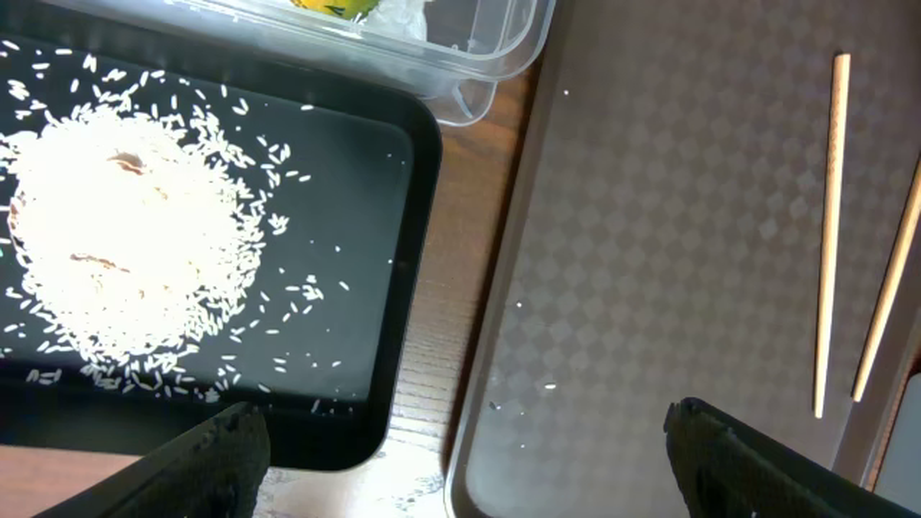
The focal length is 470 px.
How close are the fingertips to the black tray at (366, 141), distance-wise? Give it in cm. roughly 18.9 cm
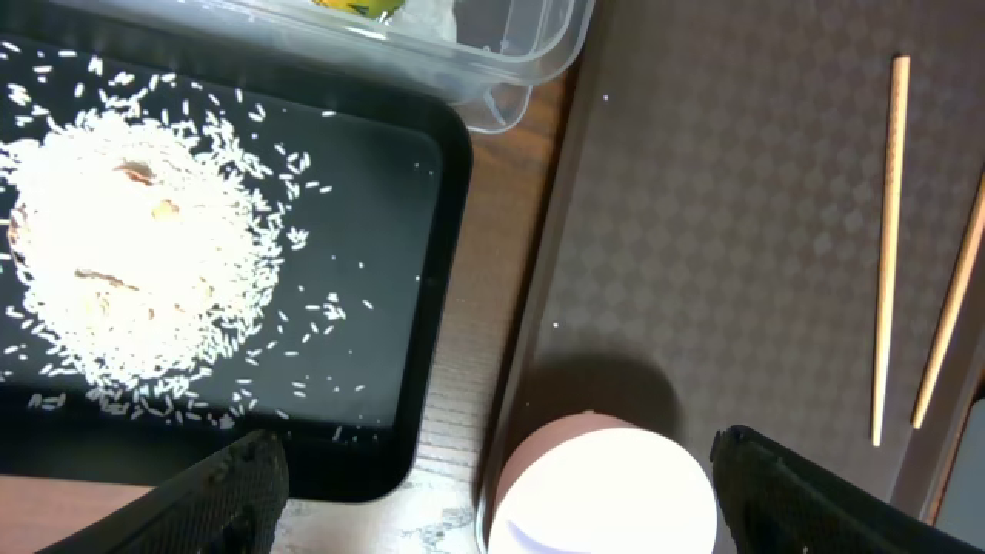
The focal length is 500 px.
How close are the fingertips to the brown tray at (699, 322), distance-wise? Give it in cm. roughly 23.1 cm
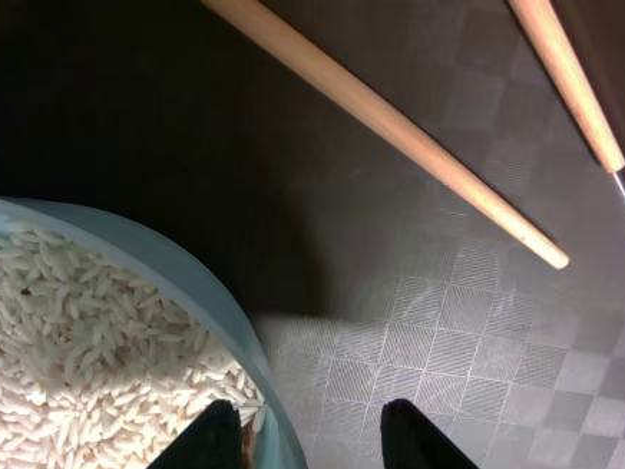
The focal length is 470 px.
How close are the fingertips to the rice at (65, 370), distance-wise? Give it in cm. roughly 5.7 cm
